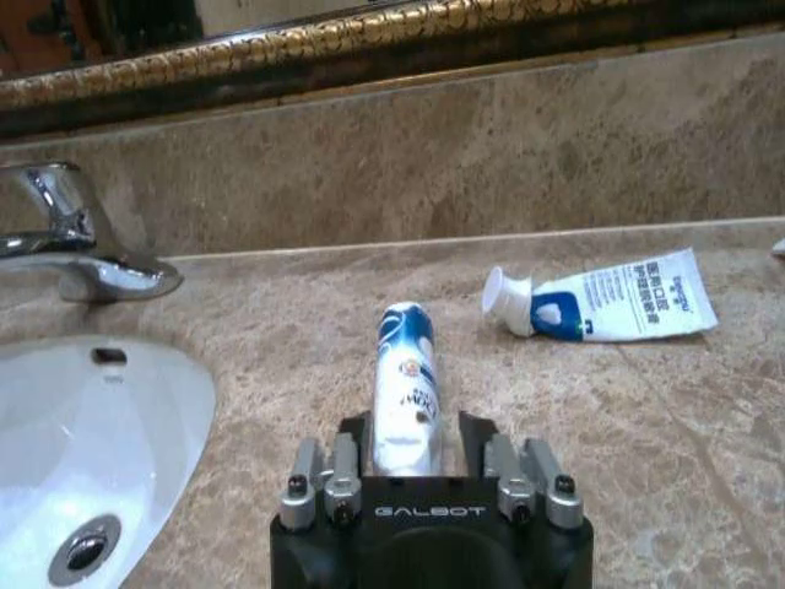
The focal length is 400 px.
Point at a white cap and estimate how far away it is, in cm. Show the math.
Location: (514, 306)
Endpoints: (482, 301), (530, 301)
Size in the image = 530 - 482 = 48 px
True size ~ 3.4 cm
Distance from the camera = focal length * true size / size in the image = 400 * 3.4 / 48 = 28.3 cm
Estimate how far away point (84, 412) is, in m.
0.433
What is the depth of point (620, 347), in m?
0.274
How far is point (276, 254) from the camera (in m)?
0.474
